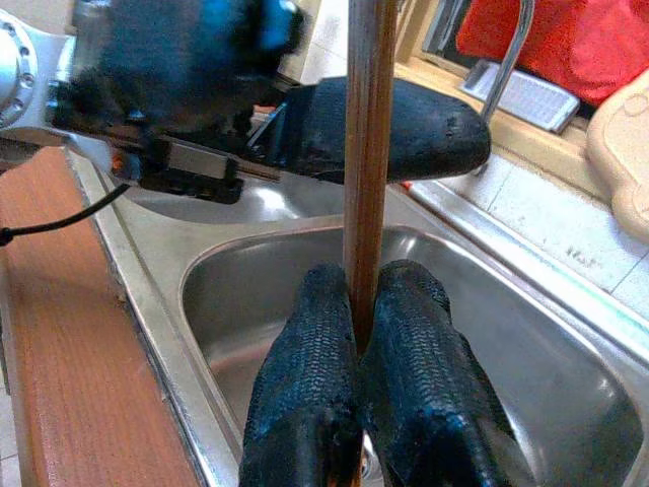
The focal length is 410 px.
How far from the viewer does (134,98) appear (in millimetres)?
88

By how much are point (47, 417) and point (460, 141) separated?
9.15 inches

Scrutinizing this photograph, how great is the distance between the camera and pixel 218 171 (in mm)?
144

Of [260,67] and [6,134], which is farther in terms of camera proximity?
[6,134]

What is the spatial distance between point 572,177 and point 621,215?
76mm

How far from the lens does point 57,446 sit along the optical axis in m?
0.197

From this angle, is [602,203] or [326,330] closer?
[326,330]

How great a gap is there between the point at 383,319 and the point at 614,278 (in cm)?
50.1

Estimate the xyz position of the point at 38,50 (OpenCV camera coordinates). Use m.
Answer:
(-0.131, -0.087, 0.186)

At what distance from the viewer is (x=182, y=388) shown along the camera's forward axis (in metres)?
0.239

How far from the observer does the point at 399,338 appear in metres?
0.068

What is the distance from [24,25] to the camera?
0.617ft

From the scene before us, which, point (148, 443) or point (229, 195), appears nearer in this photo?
point (229, 195)

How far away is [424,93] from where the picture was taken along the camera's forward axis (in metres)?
0.121

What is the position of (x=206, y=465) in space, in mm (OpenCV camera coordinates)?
(-60, 115, 207)

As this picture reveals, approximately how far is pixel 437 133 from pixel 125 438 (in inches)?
8.26

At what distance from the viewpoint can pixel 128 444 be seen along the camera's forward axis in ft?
0.677

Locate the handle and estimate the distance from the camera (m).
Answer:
(367, 153), 0.075 m
